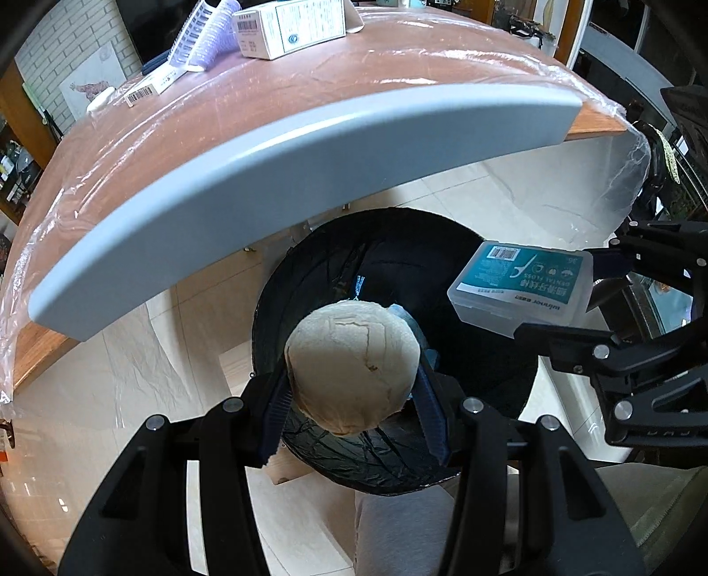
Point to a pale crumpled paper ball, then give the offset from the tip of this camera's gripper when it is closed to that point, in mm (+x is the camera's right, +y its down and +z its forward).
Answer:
[351,365], offset (0, -9, -41)

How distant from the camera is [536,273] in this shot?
120mm

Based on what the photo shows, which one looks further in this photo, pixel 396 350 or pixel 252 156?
pixel 396 350

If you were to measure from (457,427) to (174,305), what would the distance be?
3.858 feet

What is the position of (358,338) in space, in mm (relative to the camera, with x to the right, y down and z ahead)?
(3, 18, 98)

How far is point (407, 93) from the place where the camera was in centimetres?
7.1

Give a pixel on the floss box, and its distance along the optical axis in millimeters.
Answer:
(522, 288), 120 millimeters

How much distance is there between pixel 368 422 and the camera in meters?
0.084

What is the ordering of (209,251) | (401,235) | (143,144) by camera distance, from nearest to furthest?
(209,251), (143,144), (401,235)

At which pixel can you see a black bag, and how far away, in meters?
[345, 265], 0.279 meters

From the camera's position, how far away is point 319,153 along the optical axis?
72 mm

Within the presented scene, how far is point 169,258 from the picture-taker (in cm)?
7.8

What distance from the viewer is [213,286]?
0.983 m

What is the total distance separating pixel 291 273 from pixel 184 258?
148 mm

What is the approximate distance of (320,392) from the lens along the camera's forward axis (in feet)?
0.279

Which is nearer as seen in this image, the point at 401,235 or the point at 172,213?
the point at 172,213

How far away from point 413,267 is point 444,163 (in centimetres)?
19.1

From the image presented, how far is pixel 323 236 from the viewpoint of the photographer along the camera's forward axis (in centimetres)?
23.7

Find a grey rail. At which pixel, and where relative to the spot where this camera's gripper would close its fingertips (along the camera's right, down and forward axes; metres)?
[288, 163], offset (-0.018, -0.071, -0.060)

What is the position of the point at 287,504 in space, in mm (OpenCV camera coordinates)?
(-205, 688, 659)

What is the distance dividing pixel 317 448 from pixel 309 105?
0.736ft
